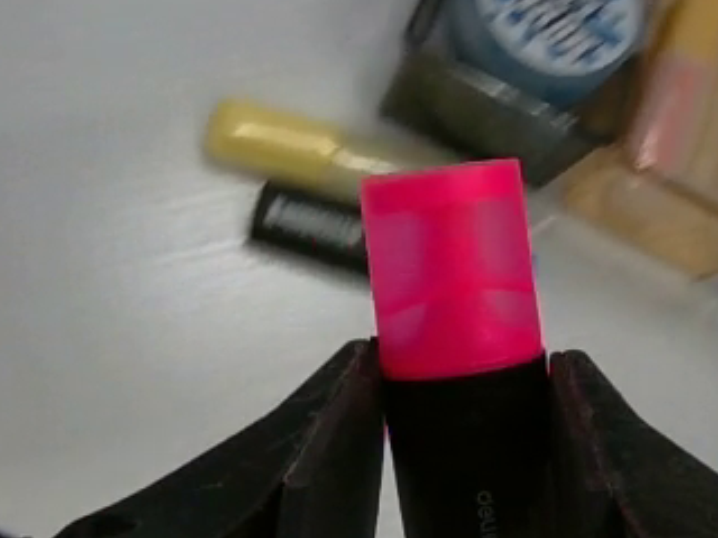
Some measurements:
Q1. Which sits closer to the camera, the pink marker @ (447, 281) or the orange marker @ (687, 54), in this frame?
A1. The pink marker sits closer.

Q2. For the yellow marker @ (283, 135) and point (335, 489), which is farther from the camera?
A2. It's the yellow marker @ (283, 135).

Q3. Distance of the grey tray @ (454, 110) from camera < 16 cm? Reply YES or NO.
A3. NO.

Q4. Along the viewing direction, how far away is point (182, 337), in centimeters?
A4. Around 31.1 cm.

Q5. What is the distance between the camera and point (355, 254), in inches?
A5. The camera is 12.5 in from point (355, 254).

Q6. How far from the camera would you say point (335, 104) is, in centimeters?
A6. Roughly 34.2 cm from the viewpoint.

